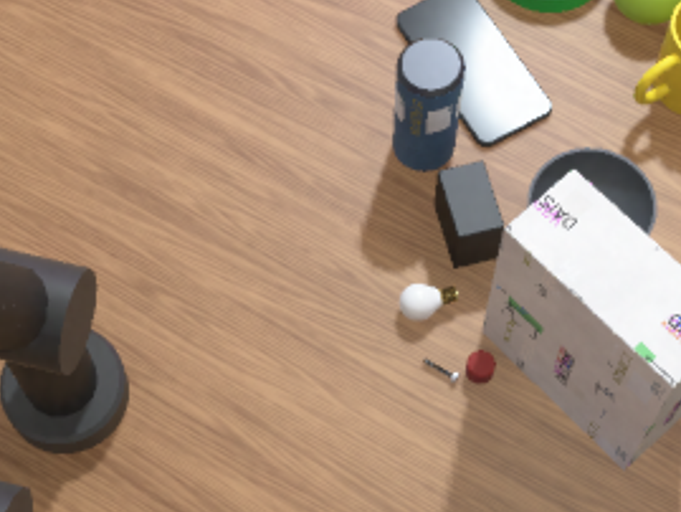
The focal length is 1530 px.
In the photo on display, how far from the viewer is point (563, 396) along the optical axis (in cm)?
119.8

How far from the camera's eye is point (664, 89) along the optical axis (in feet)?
4.294

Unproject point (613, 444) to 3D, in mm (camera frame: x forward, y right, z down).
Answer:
(1180, 208, 144)

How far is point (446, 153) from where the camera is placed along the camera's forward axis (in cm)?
128.7

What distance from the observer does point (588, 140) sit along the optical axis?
51.90 inches

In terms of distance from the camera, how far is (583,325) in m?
1.071

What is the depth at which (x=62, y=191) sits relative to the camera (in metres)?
1.303

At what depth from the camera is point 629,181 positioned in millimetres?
1281

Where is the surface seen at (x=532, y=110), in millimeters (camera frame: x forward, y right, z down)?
(1321, 163, -124)

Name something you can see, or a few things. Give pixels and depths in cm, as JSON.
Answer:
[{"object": "can", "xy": [426, 102], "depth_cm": 119.7}]

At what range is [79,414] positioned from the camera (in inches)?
46.65
